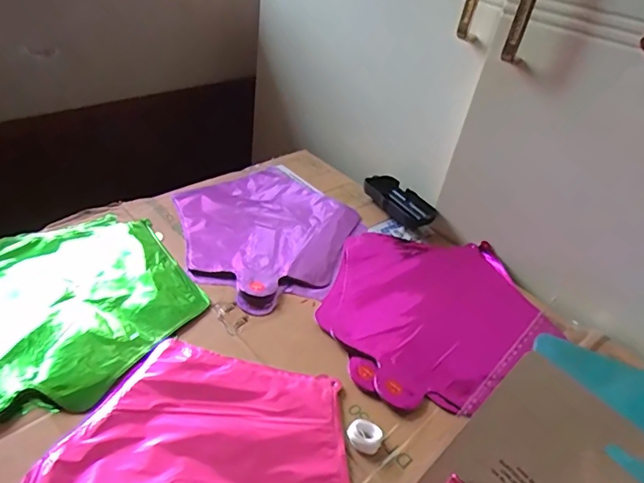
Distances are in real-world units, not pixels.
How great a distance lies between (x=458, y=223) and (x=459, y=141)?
4.38 inches

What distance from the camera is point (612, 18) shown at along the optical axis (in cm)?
47.4

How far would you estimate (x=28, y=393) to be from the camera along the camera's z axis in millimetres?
387

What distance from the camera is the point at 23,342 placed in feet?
1.370

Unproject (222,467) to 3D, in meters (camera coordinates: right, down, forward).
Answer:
(-0.076, 0.173, 0.365)

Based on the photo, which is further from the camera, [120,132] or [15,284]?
[120,132]

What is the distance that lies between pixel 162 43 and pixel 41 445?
0.851 metres

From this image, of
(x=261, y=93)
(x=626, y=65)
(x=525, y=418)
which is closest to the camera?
(x=525, y=418)

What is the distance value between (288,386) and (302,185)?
0.350m

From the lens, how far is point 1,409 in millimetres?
372

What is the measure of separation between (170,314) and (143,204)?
8.60 inches

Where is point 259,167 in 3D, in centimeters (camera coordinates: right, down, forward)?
(-9.8, -11.5, 74.7)

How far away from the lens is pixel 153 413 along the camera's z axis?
1.289 feet

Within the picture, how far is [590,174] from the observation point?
65.8 centimetres

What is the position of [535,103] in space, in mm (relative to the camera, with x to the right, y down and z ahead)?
(259, -169, 628)

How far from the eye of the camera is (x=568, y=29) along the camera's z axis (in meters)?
0.490

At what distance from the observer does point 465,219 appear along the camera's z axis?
671mm

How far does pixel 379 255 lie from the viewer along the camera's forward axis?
1.978ft

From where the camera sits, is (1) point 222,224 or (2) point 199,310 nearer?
(2) point 199,310

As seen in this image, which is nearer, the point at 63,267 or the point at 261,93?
the point at 63,267

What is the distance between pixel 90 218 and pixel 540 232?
57.4 cm

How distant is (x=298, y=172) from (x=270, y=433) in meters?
0.446

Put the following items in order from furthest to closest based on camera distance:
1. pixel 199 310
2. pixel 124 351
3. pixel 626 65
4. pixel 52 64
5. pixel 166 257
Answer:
pixel 52 64, pixel 626 65, pixel 166 257, pixel 199 310, pixel 124 351
